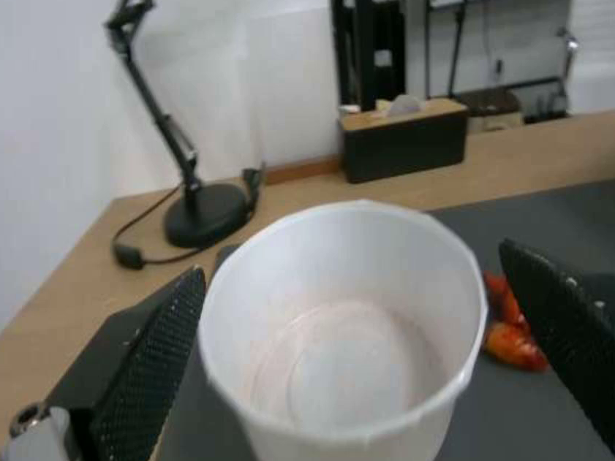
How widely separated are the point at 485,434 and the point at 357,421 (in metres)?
0.109

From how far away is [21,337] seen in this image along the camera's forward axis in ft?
1.468

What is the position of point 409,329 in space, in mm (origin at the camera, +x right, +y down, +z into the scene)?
(104, 76, 362)

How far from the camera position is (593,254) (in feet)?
1.474

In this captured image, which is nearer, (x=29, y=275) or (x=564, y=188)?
(x=564, y=188)

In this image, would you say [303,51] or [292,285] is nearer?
[292,285]

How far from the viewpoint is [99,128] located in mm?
700

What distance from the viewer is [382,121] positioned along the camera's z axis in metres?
0.625

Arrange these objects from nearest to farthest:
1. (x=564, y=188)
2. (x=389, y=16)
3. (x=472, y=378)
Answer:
(x=472, y=378), (x=564, y=188), (x=389, y=16)

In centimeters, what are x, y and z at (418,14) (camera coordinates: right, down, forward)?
(68.4, -99.2, 217.7)

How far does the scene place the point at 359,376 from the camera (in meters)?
0.353

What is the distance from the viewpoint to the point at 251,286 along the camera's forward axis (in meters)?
0.354

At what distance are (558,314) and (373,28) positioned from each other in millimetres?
805

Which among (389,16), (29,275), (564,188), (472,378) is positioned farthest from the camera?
(389,16)

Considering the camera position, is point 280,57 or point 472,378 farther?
point 280,57

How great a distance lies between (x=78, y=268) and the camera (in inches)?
21.28

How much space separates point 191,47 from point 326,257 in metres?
0.442

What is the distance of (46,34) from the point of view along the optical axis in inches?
24.95

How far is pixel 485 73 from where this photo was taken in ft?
7.514

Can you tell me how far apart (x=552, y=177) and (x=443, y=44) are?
1.859 m

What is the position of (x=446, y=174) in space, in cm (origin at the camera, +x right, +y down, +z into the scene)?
(25.2, -7.5, 64.2)

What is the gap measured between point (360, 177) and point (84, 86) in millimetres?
521

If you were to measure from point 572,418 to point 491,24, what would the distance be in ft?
7.663
